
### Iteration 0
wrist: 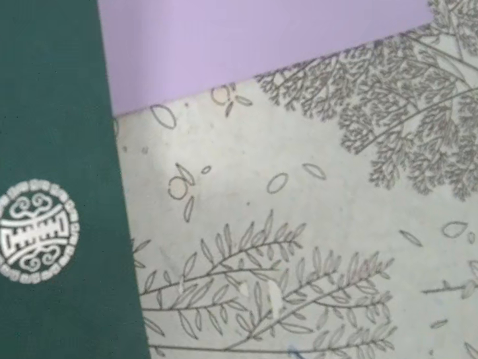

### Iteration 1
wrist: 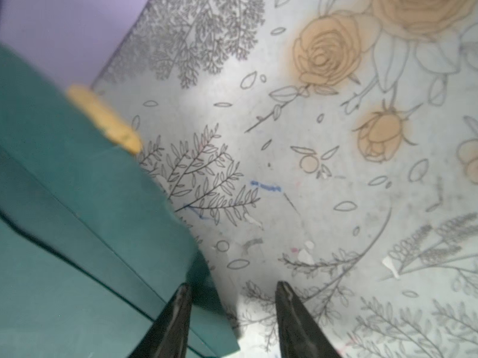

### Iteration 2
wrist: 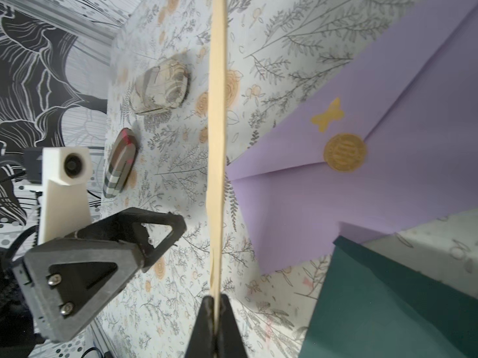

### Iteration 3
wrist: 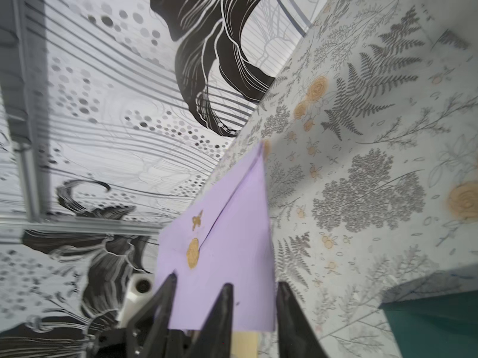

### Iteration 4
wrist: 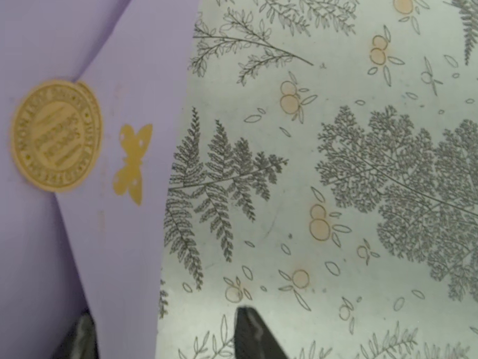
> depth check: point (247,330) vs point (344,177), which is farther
Point (344,177)
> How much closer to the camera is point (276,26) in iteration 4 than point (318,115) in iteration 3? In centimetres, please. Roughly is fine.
12 centimeters
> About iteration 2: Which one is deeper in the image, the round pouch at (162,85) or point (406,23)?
The round pouch at (162,85)
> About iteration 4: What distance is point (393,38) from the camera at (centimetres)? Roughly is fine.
~21 centimeters
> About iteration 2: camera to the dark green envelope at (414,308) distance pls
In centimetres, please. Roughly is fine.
~14 centimeters
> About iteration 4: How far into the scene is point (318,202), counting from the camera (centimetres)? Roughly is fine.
~19 centimeters
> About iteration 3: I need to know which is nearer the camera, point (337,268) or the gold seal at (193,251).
The gold seal at (193,251)
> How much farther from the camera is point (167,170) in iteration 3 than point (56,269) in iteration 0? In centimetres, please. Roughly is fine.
55 centimeters
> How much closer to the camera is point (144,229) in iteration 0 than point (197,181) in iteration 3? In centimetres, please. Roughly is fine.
58 centimeters
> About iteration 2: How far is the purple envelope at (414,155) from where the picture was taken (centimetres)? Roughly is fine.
~14 centimeters
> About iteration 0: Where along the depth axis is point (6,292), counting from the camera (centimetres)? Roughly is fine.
~9 centimeters
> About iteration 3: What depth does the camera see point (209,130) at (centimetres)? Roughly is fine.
~55 centimeters
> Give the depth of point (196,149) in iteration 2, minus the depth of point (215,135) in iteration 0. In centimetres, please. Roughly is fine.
16 centimeters
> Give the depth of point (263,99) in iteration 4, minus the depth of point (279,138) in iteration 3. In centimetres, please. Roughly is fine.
-20 centimeters
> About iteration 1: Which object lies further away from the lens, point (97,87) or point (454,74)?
Point (97,87)
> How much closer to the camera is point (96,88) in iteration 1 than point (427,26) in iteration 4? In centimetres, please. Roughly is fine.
12 centimeters
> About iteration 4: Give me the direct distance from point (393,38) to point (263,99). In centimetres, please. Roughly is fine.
~9 centimeters
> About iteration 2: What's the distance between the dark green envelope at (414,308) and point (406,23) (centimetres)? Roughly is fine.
~16 centimeters
